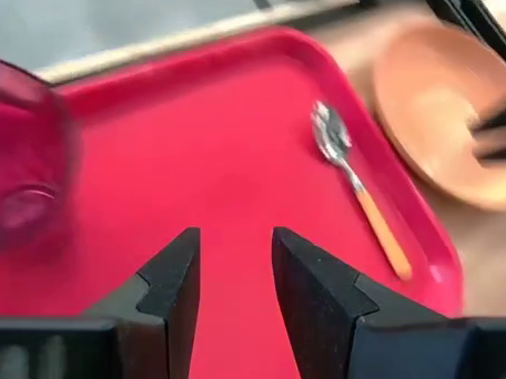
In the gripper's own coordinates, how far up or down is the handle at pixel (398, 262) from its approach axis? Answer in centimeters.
It's 14.3cm down in the gripper's frame.
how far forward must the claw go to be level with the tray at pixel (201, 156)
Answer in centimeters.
It's 24.0cm.
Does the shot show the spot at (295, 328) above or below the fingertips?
In the shot, the spot at (295, 328) is below the fingertips.
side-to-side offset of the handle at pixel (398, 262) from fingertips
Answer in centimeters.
18.1cm to the right, roughly.
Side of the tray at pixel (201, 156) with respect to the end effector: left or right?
Left, judging by the image.
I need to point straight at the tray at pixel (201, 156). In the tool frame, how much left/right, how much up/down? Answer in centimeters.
Move the gripper 1.7cm to the left and 4.0cm down.
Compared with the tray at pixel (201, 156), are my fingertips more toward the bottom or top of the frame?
The fingertips are closer to the bottom edge than the tray at pixel (201, 156).
